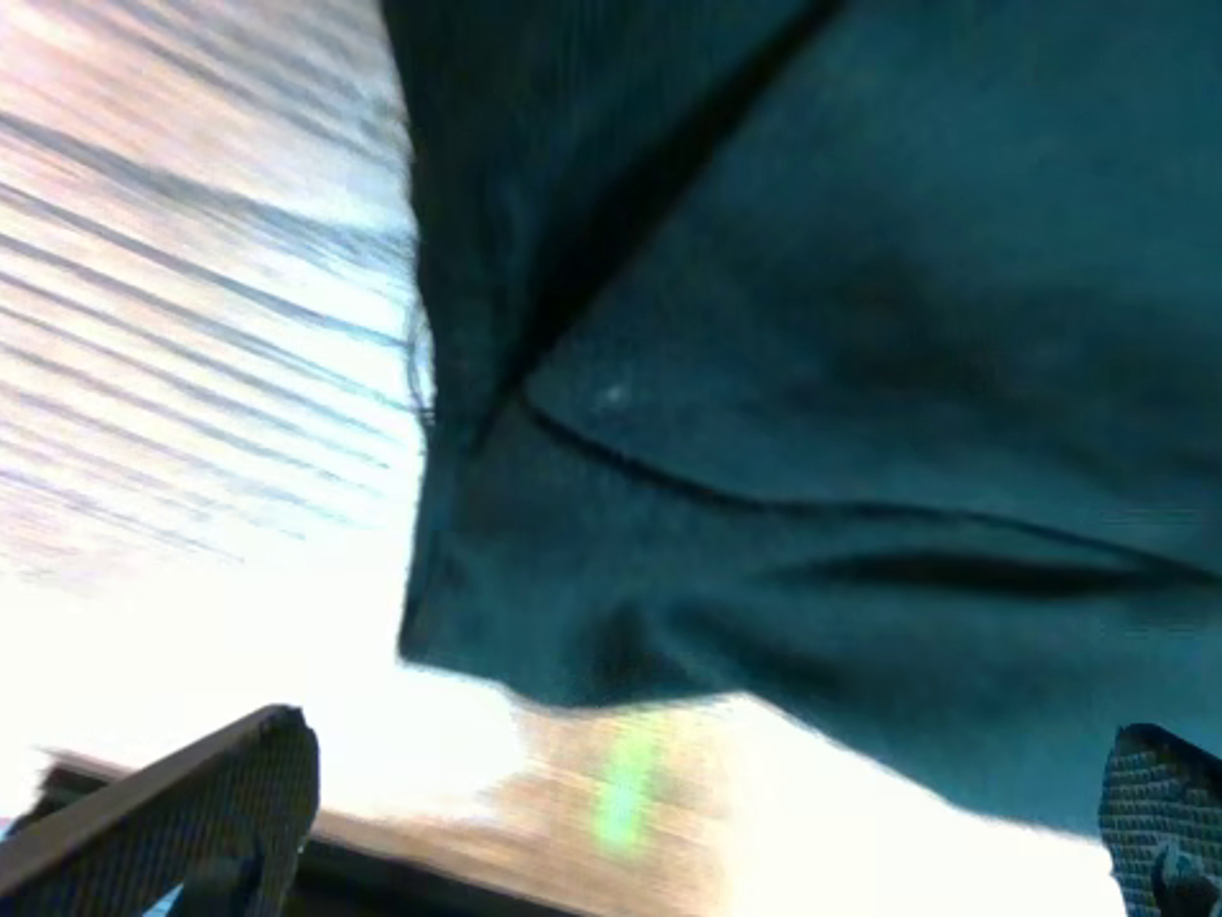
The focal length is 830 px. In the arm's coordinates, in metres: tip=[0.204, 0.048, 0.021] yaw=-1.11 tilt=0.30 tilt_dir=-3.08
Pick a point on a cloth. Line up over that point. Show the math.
Cloth: pixel (976, 314)
Where the gripper would land: (739, 529)
Gap right in the picture ≈ 0.026 m
Gap up in the picture ≈ 0.039 m
Picture right, in the arm's axes = (cos(yaw), sin(yaw)) = (cos(-1.11), sin(-1.11)) = (0.445, -0.896)
Picture up, in the arm's axes = (-sin(yaw), cos(yaw)) = (0.896, 0.445)
Move = gap right × picture right + gap up × picture up = 0.026 × (0.445, -0.896) + 0.039 × (0.896, 0.445) = (0.047, -0.006) m
Target = tip + move = (0.204, 0.048) + (0.047, -0.006) = (0.251, 0.042) m
Distance to move = √(0.047² + (-0.006)²) = 0.047 m
Already lined up (within 0.02 m)? 0.047 ≥ 0.02, so no
